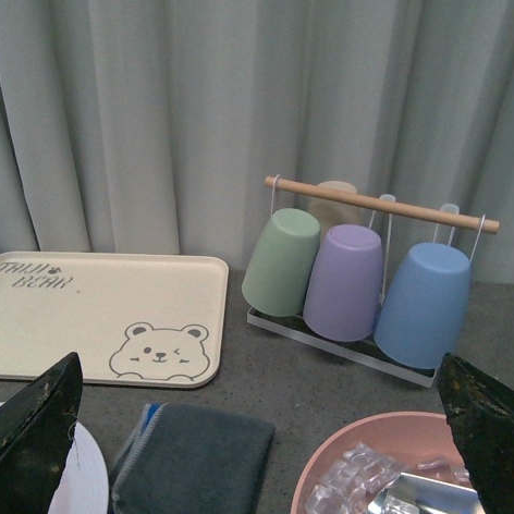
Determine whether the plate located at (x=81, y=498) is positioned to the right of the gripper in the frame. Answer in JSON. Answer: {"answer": false}
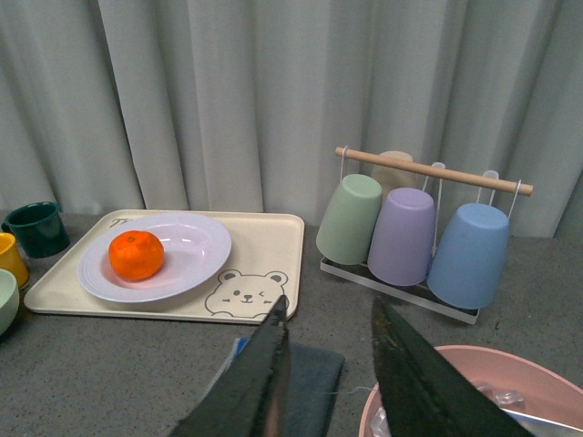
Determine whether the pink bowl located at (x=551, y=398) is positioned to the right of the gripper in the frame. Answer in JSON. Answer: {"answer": true}
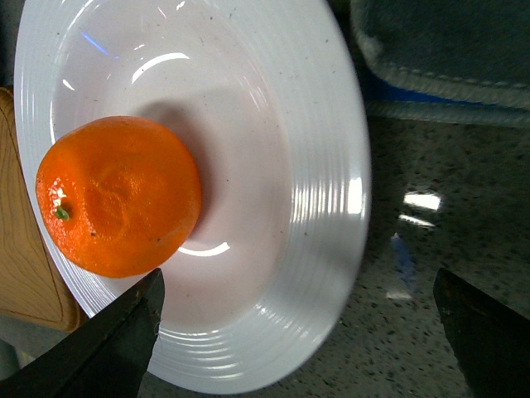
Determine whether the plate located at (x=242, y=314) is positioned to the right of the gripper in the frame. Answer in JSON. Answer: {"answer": false}
